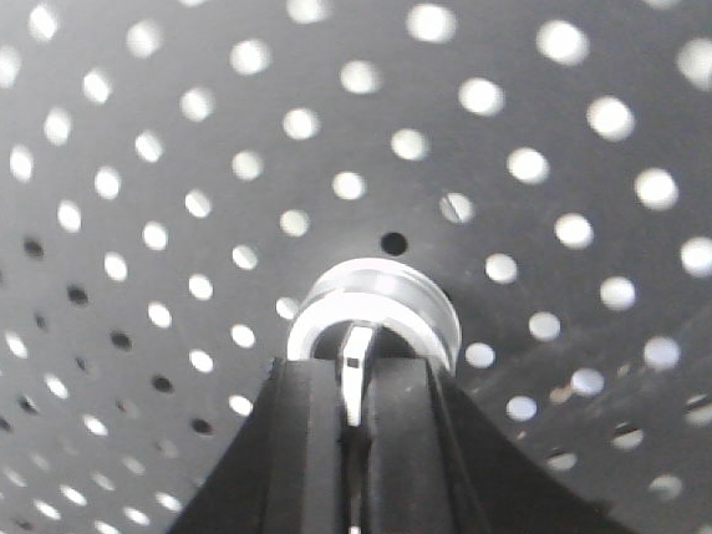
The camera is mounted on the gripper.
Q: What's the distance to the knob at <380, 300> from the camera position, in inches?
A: 4.7 in.
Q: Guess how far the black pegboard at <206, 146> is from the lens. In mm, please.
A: 132 mm.
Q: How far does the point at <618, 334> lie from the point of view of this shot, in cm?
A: 12.8 cm.
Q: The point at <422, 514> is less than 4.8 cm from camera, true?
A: Nope.
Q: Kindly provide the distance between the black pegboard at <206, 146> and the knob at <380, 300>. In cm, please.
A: 5.1 cm.
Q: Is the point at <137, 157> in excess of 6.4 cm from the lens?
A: Yep.
